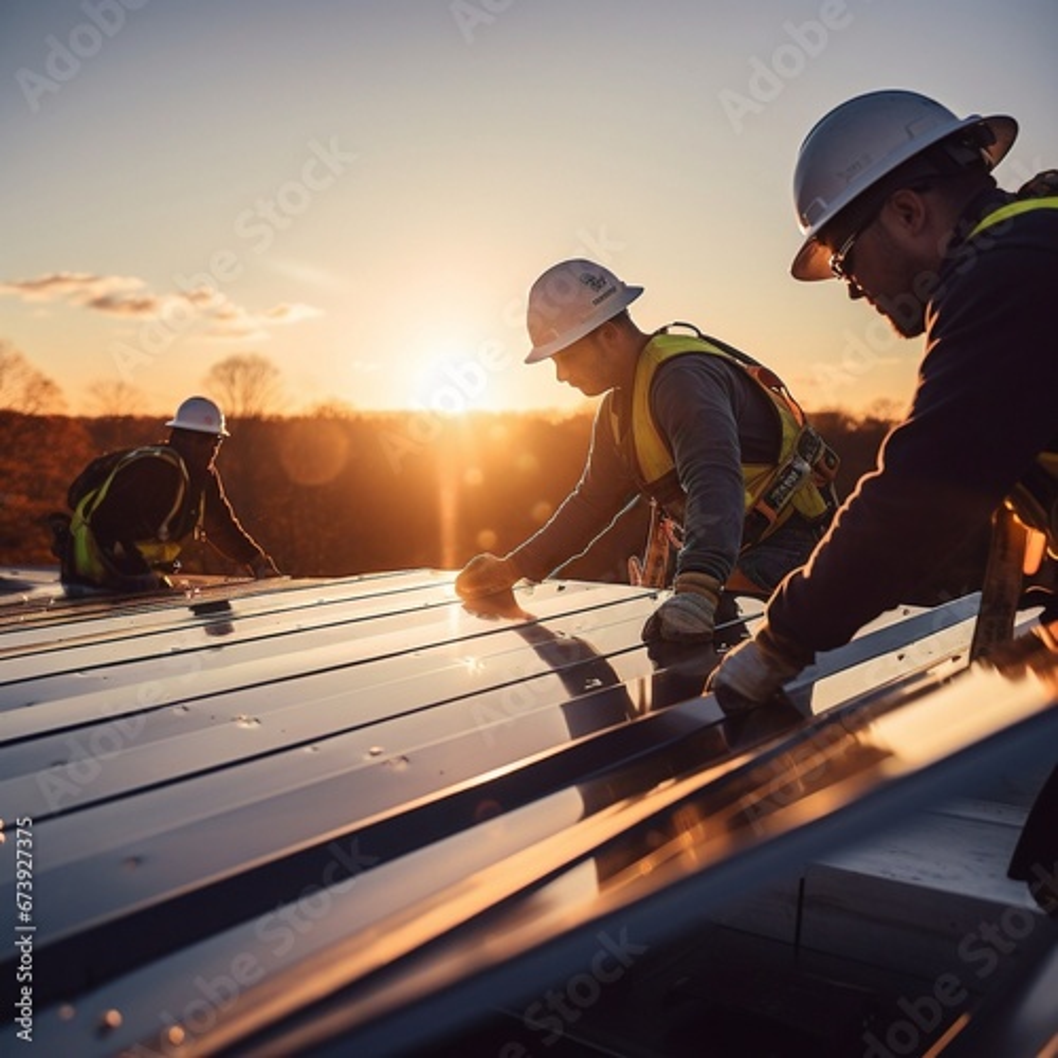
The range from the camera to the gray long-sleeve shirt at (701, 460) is 313 centimeters.
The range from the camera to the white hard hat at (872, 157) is 241 centimeters.
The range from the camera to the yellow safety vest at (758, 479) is 354 centimeters.
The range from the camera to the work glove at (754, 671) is 243 centimeters.
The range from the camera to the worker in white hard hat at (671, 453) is 343 centimeters.
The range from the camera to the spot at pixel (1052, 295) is 208 centimeters.
